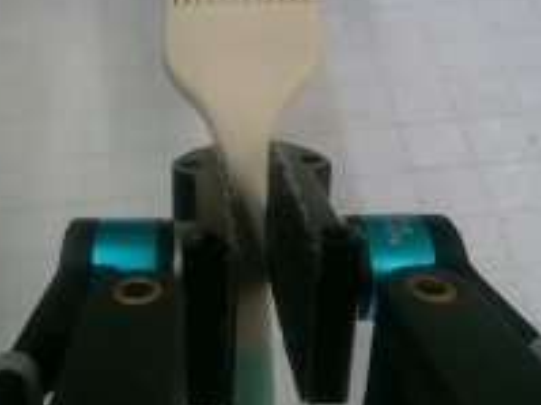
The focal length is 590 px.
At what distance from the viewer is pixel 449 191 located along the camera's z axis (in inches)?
8.68

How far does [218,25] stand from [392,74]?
5.97 inches

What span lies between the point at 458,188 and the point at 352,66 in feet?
0.208

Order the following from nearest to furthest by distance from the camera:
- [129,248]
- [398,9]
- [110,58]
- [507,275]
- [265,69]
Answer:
[129,248]
[265,69]
[507,275]
[110,58]
[398,9]

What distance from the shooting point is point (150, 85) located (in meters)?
0.232

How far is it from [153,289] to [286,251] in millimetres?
24

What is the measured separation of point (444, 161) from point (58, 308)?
18.3cm

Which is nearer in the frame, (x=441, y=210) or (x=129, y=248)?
(x=129, y=248)

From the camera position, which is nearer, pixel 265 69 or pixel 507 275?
pixel 265 69

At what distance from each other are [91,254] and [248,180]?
3.2 centimetres

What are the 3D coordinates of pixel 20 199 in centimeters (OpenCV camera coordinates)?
(-9.2, -0.1, 20.6)

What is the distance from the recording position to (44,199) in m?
0.207

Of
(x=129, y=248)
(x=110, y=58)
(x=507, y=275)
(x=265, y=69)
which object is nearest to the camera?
(x=129, y=248)

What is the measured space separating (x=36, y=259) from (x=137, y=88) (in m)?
0.079

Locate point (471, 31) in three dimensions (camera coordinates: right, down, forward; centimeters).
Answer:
(8.2, -7.1, 25.4)

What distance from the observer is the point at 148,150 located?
0.219 m

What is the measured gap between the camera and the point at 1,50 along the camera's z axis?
0.771 ft

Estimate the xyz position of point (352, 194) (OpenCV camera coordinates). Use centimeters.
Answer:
(2.8, -0.3, 21.7)

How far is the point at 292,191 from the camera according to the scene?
8.3 centimetres

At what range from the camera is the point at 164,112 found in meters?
0.227

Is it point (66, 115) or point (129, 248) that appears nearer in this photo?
point (129, 248)

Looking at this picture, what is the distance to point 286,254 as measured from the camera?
0.085 meters

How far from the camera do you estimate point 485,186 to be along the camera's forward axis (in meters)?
0.222
